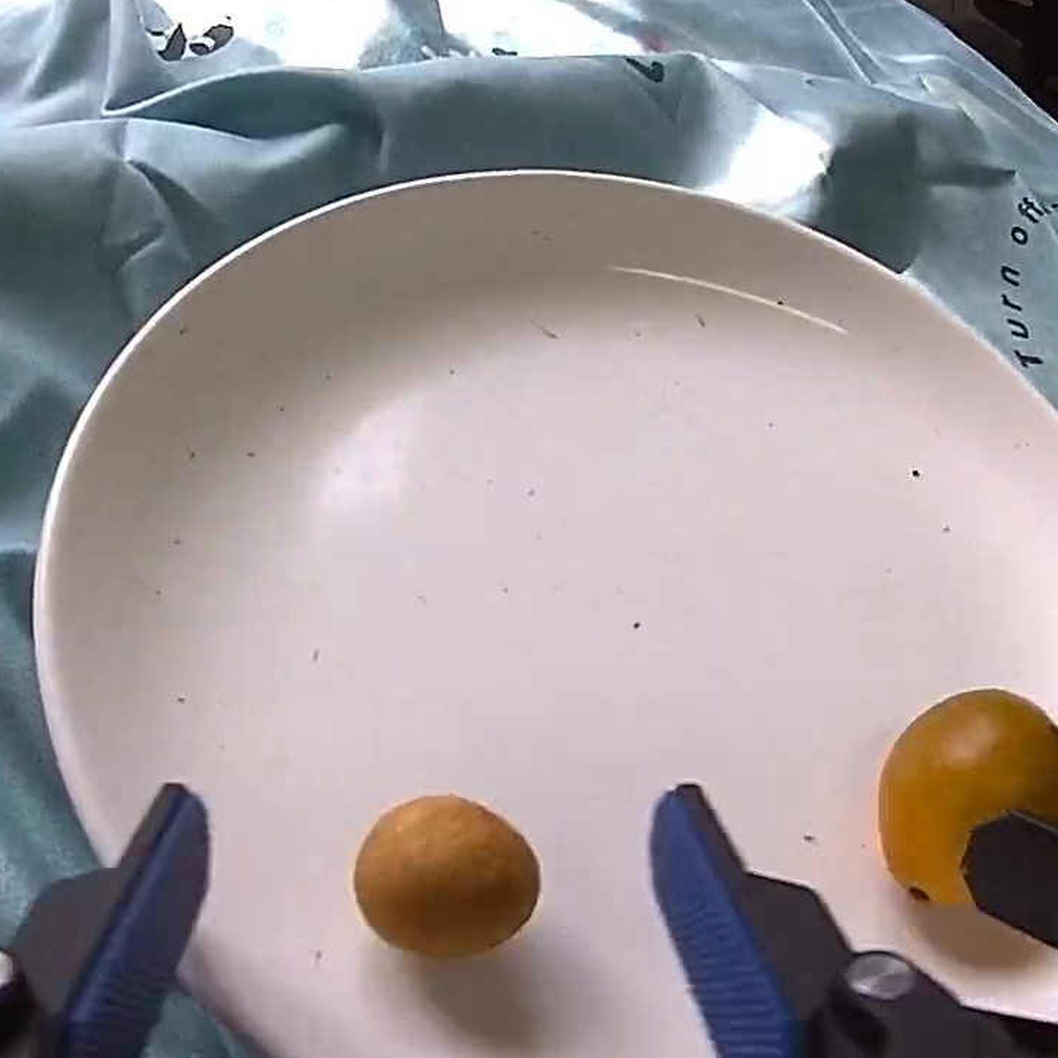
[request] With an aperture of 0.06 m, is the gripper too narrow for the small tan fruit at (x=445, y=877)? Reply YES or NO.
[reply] NO
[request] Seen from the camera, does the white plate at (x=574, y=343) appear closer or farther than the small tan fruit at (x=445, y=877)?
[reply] farther
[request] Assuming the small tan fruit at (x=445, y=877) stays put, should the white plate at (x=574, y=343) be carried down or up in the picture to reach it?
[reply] down
